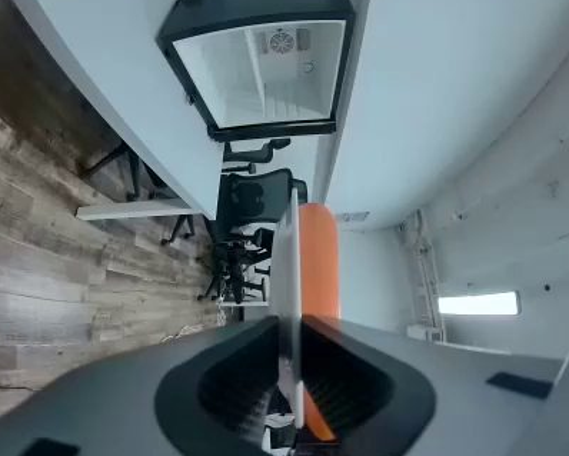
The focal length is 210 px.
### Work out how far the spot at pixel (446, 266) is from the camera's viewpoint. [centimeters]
approx. 243.1cm

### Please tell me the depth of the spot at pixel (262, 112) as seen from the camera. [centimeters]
approx. 73.5cm

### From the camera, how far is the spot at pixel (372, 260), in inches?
approx. 135.2in

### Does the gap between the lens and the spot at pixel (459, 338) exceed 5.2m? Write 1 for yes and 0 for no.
0

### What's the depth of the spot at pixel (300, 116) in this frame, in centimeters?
approx. 72.3cm

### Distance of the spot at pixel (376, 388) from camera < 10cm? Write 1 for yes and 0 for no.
1

